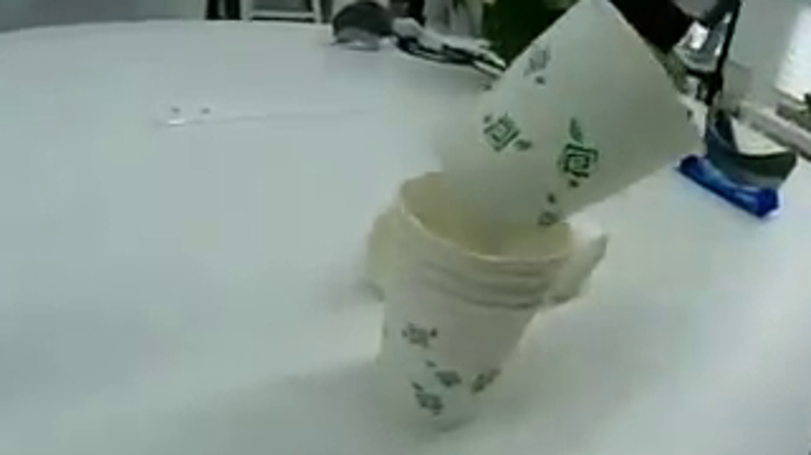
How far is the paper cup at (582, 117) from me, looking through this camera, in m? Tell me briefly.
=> Along the camera's viewing axis, the paper cup at (582, 117) is 0.160 m out.
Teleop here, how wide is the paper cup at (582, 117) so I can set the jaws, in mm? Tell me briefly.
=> The real-world width of the paper cup at (582, 117) is close to 56 mm.
